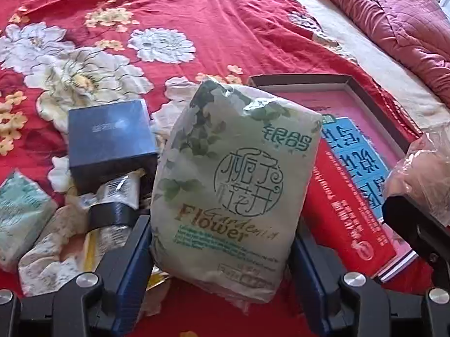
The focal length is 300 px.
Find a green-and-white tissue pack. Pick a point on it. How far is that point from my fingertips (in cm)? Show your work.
Where the fingertips would meet: at (221, 222), depth ≈ 13.1 cm
Green-and-white tissue pack: at (233, 184), depth ≈ 10.4 cm
Ahead = object depth - fingertip depth = 10.4 - 13.1 = -2.7 cm
Right of the fingertips ≈ 0.4 cm
Down from the fingertips ≈ -2.1 cm
Total distance = sqrt(ahead^2 + right^2 + down^2) = sqrt((-2.7)^2 + 0.4^2 + (-2.1)^2) = 3.4 cm
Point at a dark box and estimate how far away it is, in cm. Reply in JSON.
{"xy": [111, 138], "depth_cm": 23.5}
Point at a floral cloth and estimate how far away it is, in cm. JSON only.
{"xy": [54, 250], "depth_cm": 19.2}
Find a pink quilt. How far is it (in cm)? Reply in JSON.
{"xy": [411, 23], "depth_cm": 73.5}
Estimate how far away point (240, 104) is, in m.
0.109
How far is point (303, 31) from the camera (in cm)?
61.4
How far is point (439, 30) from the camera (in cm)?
72.8
